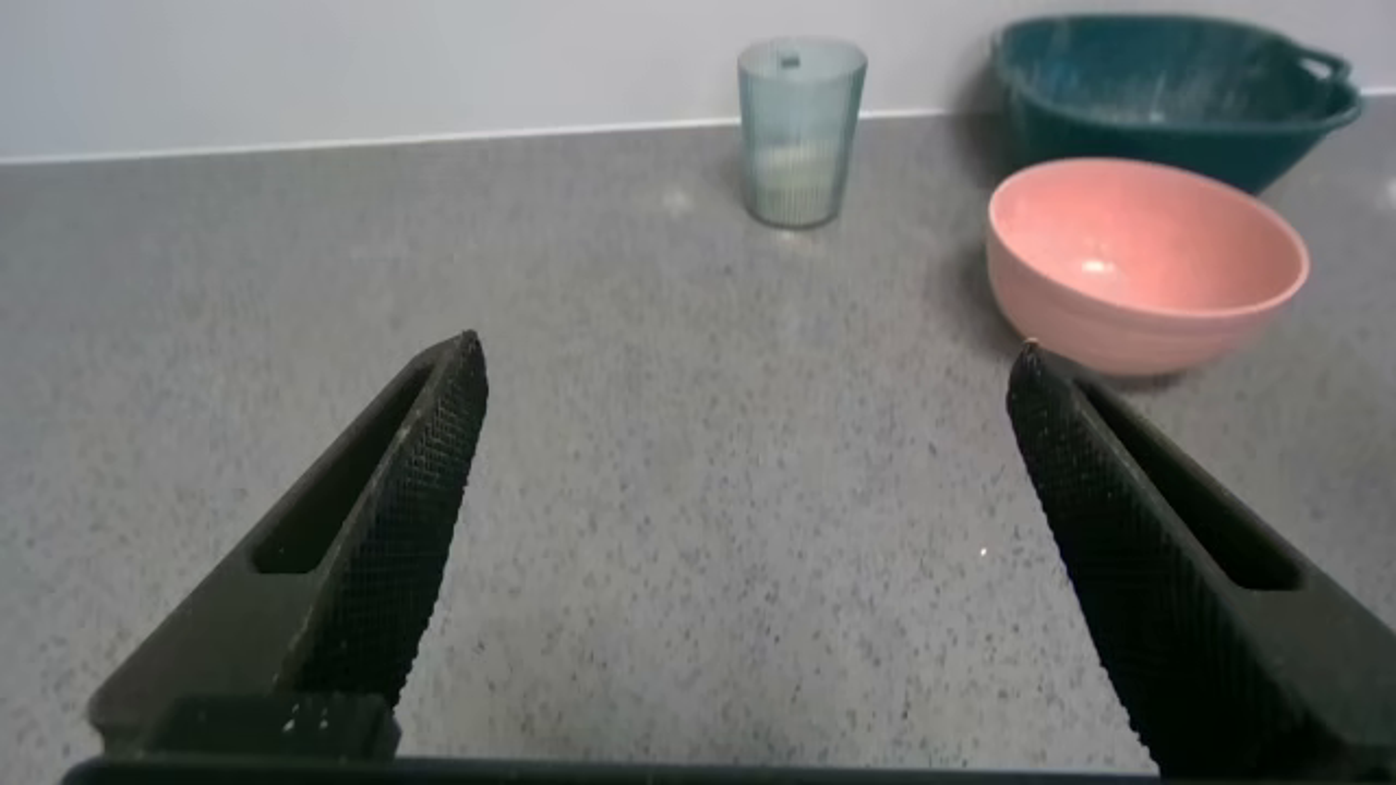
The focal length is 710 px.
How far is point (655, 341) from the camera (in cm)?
42.7
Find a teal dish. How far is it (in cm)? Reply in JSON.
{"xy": [1168, 92], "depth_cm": 56.6}
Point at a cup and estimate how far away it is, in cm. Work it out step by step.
Location: (799, 131)
Opposite edges: (742, 133), (853, 133)
Span in pixels = 853 − 742 = 111 px
Real span ≈ 7.3 cm
Depth = focal length × real span / span in pixels = 710 × 7.3 / 111 = 46.7 cm
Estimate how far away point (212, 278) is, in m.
0.507
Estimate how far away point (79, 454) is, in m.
0.384
